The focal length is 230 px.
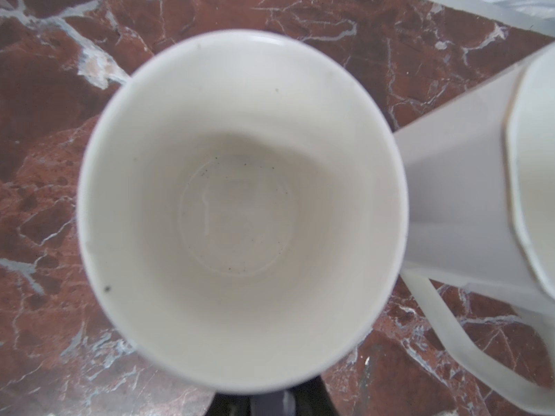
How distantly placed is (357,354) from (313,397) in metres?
0.131

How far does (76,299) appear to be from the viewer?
0.129 m

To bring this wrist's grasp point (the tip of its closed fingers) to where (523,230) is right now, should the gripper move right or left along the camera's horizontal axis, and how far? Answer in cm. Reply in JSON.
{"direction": "right", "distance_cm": 6.8}

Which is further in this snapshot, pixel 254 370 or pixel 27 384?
pixel 27 384

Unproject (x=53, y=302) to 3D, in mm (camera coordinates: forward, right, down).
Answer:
(126, -127, 50)

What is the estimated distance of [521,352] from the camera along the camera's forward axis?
0.693ft

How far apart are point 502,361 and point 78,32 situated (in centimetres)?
38.8

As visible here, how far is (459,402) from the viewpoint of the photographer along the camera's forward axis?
0.192 metres

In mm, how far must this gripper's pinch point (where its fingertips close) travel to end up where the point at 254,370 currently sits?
36

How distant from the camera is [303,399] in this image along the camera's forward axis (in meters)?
0.061

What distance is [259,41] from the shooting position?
64mm

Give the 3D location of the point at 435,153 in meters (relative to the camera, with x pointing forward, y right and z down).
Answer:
(0.085, 0.056, -0.018)

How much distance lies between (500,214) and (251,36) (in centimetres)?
8.1

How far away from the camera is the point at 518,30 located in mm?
236

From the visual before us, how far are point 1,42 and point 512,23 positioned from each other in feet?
1.330

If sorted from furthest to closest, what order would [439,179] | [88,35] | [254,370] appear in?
[88,35] > [439,179] > [254,370]

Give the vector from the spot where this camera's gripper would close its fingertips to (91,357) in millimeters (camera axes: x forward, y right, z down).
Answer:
(35, -102, 29)

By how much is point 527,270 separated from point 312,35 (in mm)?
183

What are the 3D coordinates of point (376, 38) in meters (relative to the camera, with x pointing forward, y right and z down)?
(0.193, 0.079, -0.128)

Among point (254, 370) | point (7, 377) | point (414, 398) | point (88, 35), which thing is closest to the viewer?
point (254, 370)

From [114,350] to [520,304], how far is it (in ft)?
0.619

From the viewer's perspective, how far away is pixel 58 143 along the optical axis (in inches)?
5.19

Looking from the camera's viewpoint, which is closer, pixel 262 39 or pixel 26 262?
pixel 262 39

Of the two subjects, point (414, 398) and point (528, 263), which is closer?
point (528, 263)

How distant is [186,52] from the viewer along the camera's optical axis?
2.29 inches

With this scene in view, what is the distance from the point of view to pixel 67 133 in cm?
13.3

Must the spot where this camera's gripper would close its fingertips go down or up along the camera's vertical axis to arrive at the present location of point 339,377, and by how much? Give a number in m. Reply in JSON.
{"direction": "down", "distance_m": 0.061}
